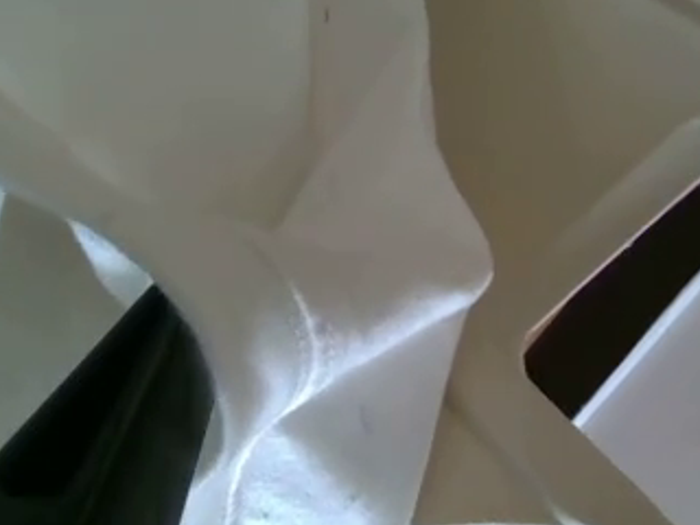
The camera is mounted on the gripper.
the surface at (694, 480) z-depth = 0.59 meters
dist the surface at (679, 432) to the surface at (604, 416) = 0.08 meters
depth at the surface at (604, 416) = 0.67 meters
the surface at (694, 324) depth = 0.64 meters
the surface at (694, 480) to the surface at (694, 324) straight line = 0.14 meters
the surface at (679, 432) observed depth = 0.62 meters
